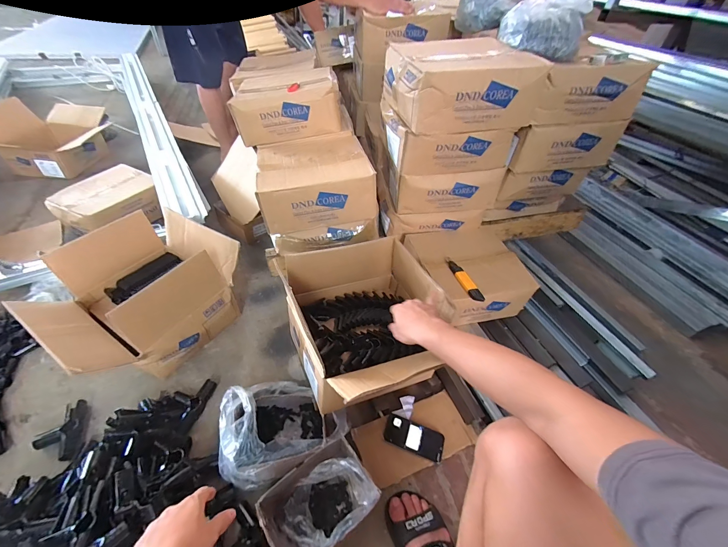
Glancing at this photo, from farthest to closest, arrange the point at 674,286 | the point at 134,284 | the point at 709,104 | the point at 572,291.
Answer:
1. the point at 709,104
2. the point at 674,286
3. the point at 572,291
4. the point at 134,284

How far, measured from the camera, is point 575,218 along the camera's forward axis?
1270mm

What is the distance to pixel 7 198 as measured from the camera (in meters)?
1.310

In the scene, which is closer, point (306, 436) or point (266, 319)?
point (306, 436)

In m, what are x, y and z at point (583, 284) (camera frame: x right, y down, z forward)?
(0.872, 0.044, 1.236)

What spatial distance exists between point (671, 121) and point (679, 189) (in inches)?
19.87

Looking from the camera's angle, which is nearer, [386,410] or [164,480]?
[164,480]

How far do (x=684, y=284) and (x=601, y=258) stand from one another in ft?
0.900

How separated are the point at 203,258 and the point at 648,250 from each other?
1.762 metres

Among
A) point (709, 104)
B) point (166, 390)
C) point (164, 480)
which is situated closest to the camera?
point (164, 480)

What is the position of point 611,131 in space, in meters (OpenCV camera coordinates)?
(0.720, -0.413, 0.905)

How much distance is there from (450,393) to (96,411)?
90.2cm

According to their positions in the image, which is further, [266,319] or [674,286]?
[674,286]

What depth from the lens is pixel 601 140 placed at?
917 millimetres

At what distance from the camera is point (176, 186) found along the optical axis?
1.188m

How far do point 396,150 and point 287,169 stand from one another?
31.1cm

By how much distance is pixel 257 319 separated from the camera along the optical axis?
1.015 metres

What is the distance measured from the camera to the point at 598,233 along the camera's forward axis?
1403 millimetres

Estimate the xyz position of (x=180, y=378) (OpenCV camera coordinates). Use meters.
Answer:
(-0.504, 0.287, 0.854)

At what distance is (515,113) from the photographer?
31.10 inches

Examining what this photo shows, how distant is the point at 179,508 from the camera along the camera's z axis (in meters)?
0.385

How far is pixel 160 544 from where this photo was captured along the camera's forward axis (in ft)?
1.043

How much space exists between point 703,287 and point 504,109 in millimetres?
1113
